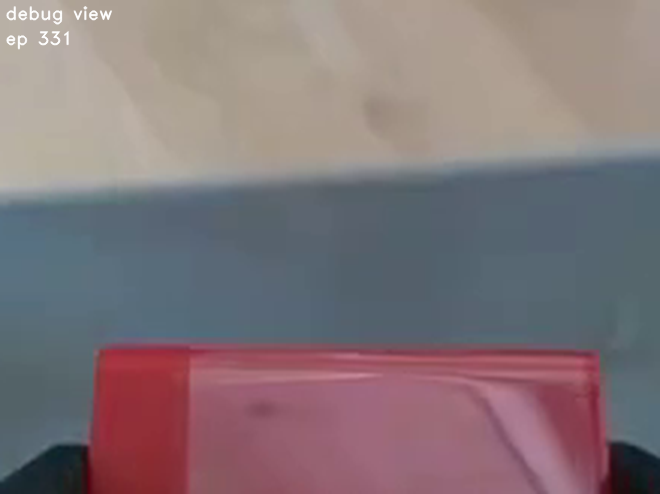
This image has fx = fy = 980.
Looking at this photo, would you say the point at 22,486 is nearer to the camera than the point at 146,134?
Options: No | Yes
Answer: Yes
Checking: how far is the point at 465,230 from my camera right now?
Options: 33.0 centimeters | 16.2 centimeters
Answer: 16.2 centimeters
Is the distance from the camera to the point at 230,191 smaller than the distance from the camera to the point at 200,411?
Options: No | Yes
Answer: No
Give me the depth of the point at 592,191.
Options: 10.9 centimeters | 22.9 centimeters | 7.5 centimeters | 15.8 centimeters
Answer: 15.8 centimeters
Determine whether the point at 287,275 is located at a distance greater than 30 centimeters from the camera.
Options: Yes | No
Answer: No
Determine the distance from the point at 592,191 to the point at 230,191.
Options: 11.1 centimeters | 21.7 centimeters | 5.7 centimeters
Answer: 5.7 centimeters
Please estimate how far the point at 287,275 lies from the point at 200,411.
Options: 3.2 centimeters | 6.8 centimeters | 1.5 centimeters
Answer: 6.8 centimeters
